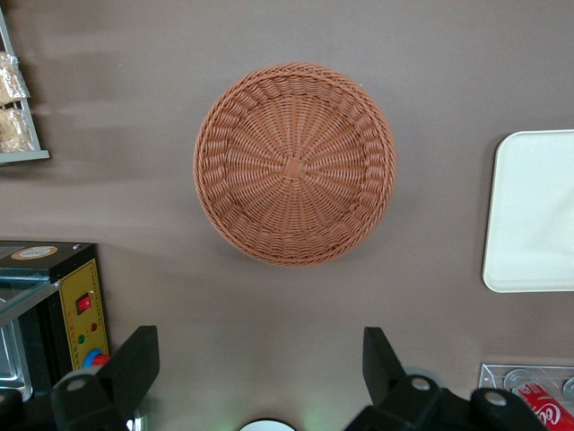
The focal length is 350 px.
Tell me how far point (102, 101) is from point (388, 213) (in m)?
0.488

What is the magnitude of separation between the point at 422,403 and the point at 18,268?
576 millimetres

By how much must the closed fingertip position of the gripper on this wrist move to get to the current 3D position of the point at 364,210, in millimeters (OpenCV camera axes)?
(126, -67, 364)

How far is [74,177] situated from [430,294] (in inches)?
24.99

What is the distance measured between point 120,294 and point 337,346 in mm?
406

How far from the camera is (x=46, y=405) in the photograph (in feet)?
0.335

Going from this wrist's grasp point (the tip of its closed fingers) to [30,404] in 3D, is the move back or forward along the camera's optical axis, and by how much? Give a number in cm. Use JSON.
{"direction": "back", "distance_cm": 6.0}

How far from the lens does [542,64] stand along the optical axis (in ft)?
1.644

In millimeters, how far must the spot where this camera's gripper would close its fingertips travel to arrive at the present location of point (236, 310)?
483

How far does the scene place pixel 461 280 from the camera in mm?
592

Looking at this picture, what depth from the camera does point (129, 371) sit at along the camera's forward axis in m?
0.120

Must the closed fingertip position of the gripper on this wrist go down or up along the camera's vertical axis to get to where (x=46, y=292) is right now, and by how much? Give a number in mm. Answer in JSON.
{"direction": "down", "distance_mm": 47}

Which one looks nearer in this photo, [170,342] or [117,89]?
[117,89]

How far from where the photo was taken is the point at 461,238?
1.881 ft

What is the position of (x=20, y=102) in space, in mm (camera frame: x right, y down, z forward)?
(-409, -178, 525)

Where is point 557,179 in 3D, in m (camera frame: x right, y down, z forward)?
(0.419, -0.064, 0.541)

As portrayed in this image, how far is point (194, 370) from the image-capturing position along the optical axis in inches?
26.12

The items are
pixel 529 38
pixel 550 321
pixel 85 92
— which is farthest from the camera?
pixel 550 321

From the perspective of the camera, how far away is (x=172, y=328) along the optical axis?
64.2cm

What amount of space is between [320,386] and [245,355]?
6.15 inches

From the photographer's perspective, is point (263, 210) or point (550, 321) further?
point (550, 321)

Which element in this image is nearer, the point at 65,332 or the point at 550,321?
the point at 65,332

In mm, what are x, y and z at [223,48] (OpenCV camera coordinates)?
(-97, -255, 514)

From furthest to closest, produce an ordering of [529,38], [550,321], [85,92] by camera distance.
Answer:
[550,321], [85,92], [529,38]

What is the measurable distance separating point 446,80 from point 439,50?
0.141 feet

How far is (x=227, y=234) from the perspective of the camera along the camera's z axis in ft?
1.745

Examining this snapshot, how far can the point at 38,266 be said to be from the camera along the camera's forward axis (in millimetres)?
496
